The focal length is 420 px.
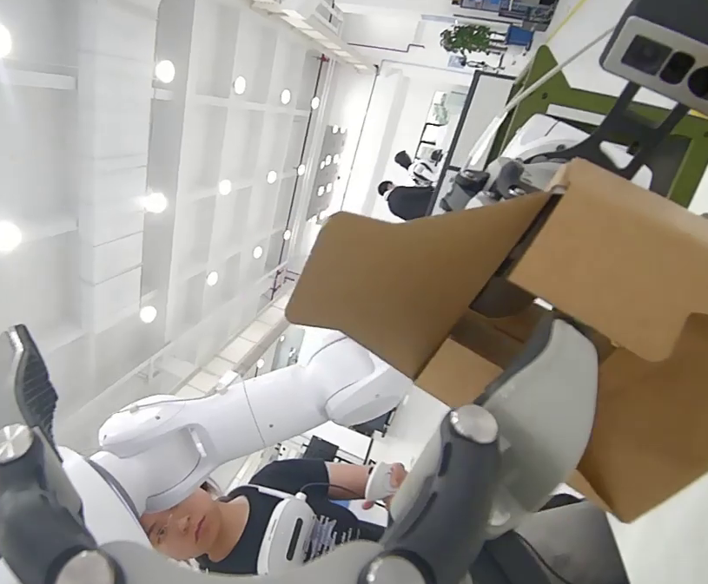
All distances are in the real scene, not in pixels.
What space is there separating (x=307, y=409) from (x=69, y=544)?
1.393 ft

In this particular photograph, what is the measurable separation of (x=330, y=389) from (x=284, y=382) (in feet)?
0.186

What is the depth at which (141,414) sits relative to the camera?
1.530ft

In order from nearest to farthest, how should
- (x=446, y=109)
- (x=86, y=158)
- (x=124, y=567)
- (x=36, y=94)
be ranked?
1. (x=124, y=567)
2. (x=36, y=94)
3. (x=86, y=158)
4. (x=446, y=109)

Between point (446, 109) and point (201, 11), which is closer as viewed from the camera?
point (201, 11)

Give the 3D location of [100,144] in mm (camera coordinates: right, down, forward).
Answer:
(-2312, -1385, 3403)

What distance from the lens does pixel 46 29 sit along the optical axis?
2.792 m

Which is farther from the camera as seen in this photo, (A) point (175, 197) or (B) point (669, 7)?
(A) point (175, 197)

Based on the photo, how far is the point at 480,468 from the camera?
0.077 metres

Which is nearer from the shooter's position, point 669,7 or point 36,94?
point 669,7

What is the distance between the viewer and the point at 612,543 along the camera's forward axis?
2.063 ft

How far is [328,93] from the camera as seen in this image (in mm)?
6146

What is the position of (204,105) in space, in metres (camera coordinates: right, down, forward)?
(-1.685, -2.151, 4.456)

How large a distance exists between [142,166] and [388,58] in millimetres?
3584

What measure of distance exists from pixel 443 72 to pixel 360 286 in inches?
239.34

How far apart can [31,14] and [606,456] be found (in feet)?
13.824

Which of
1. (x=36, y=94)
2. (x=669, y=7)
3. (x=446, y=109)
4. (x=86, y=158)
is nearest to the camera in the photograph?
(x=669, y=7)

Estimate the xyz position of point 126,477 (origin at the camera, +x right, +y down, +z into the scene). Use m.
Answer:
(-0.255, 0.211, 0.423)

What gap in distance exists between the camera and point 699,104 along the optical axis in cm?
20.4

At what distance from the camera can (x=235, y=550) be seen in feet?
2.484

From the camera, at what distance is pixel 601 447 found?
0.137 m

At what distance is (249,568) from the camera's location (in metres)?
0.735
